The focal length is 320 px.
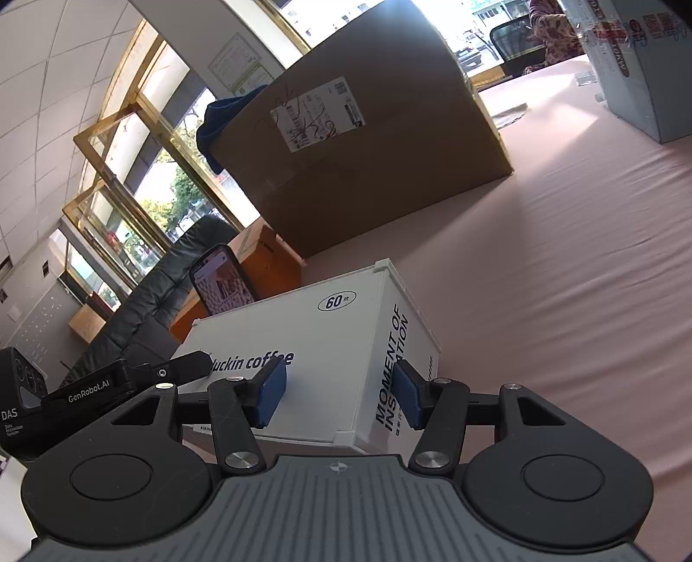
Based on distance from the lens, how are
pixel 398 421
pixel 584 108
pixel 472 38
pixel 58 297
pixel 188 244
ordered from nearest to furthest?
pixel 398 421 → pixel 584 108 → pixel 188 244 → pixel 472 38 → pixel 58 297

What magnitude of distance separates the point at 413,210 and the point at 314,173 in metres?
0.17

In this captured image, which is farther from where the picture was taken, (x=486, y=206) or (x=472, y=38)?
(x=472, y=38)

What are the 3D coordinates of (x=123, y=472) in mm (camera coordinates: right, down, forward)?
(-41, 35, 45)

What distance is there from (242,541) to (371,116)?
0.46 meters

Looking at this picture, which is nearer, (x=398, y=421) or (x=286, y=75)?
(x=398, y=421)

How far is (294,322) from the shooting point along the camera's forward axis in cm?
17.5

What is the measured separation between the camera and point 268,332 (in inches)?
7.17

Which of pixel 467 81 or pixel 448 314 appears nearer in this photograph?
pixel 448 314

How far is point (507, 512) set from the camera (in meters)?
0.04

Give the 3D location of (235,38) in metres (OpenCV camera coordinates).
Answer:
(-0.585, -1.452, 1.387)

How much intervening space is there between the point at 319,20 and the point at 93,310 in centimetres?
635.6

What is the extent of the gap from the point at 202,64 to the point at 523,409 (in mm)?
2243

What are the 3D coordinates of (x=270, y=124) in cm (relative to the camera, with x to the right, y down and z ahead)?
(-10.2, -25.9, 45.5)

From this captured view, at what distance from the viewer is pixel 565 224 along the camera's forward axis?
0.26 meters

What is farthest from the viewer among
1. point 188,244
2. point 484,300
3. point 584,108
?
point 188,244

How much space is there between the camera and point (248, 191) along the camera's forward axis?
0.56 meters

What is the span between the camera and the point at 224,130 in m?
0.49

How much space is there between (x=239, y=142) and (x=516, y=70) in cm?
160.2

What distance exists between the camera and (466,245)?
13.67 inches

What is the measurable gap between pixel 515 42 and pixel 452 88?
145.2 centimetres

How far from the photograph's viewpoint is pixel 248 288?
44.8 cm

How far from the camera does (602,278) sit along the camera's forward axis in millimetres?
194
